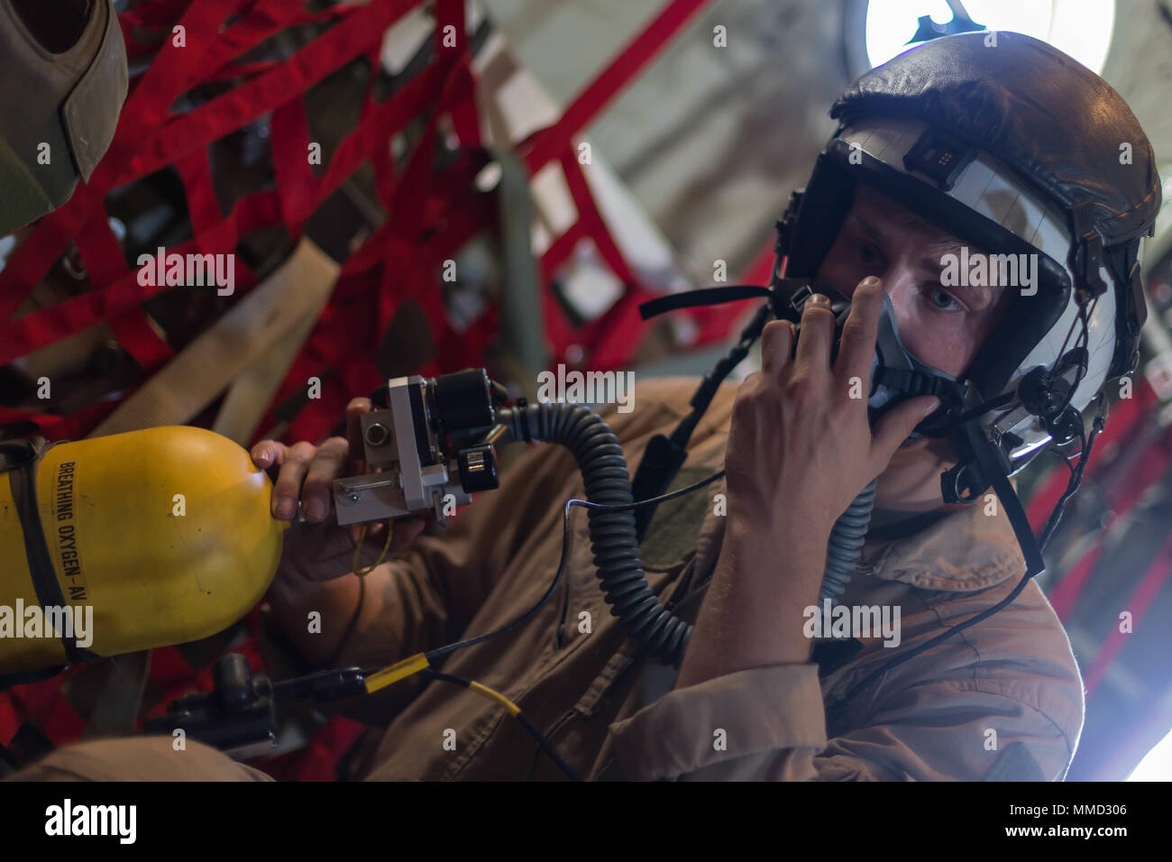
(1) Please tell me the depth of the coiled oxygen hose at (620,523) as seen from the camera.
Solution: 0.962 metres
